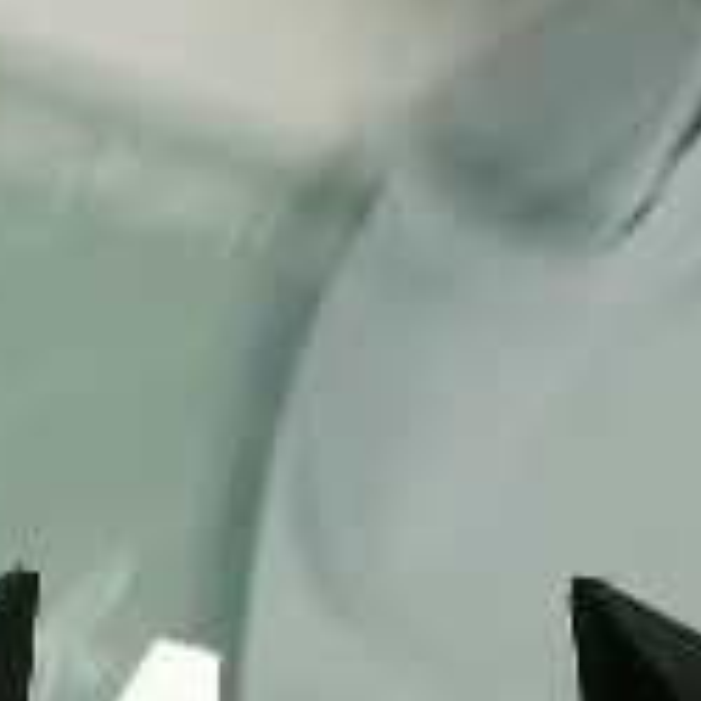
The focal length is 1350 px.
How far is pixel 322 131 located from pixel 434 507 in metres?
0.094

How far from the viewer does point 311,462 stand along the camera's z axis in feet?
0.984

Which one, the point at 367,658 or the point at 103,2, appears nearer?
the point at 103,2

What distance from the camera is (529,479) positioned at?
0.321 metres

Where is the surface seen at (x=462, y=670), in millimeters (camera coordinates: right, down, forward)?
(28, 81, 337)

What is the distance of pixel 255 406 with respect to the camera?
11.44 inches

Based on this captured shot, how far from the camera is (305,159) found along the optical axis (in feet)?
0.905

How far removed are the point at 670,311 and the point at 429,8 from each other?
9.4 cm

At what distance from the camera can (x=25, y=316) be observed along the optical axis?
26.7 cm

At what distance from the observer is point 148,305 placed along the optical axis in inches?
10.83

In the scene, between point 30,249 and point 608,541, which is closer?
point 30,249

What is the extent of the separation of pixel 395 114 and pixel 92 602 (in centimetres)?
12.5

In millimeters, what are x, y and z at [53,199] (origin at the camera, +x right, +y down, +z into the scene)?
(-58, -29, 262)

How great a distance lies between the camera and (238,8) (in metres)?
0.262

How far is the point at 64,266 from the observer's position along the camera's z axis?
0.267 m

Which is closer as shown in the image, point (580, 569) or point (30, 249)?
point (30, 249)

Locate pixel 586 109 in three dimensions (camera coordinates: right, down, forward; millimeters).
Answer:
(50, -52, 293)

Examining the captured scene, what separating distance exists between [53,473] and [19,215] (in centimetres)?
5.6

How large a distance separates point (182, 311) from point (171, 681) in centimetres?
9.3

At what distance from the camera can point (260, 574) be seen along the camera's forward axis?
12.11 inches

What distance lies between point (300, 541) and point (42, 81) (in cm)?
11.8
